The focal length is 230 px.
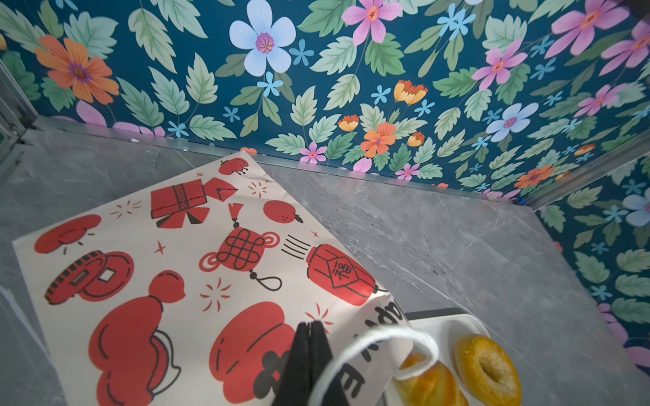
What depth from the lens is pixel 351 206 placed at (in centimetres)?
44.9

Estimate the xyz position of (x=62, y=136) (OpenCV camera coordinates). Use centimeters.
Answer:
(-37.8, -9.9, 34.1)

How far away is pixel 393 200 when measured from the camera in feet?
1.629

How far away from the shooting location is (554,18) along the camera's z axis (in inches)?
12.69

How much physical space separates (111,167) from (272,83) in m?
0.271

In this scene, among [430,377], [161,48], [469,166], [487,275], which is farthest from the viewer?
[469,166]

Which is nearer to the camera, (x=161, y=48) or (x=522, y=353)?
(x=161, y=48)

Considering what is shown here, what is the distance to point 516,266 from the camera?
1.683 feet

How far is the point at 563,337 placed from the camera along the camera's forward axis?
44.7 cm

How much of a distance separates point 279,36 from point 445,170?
1.553 feet

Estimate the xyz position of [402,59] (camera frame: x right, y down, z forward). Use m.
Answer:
(0.140, -0.213, 0.350)

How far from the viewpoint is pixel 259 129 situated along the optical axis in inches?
16.63

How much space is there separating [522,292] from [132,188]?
75.0 cm

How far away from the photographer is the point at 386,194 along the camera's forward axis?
0.499 meters

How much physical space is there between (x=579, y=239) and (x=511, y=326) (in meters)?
0.419

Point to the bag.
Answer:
[196, 246]

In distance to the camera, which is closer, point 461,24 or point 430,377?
point 430,377

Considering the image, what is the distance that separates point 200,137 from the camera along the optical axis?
0.425 metres
